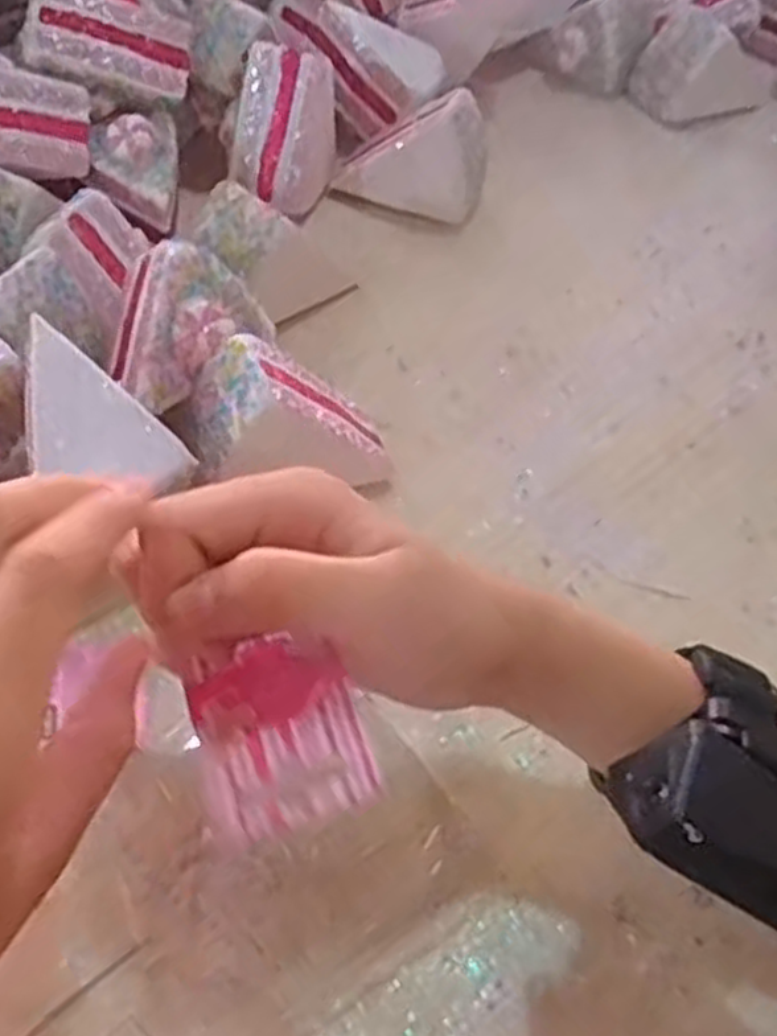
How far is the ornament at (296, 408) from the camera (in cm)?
42.9
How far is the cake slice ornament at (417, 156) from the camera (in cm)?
58.9
